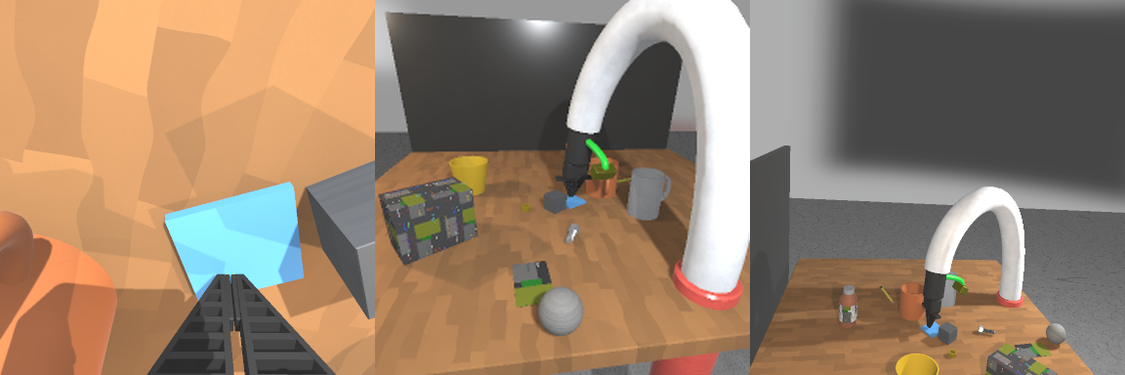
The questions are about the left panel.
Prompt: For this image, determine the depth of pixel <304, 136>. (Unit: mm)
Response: 96 mm

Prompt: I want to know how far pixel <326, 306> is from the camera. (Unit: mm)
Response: 144 mm

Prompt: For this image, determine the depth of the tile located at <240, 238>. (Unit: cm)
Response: 11.3 cm

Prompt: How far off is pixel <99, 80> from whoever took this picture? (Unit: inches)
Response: 3.4 in

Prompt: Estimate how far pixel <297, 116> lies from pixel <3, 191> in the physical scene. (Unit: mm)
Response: 109 mm

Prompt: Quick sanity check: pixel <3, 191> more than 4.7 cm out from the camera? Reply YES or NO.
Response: YES

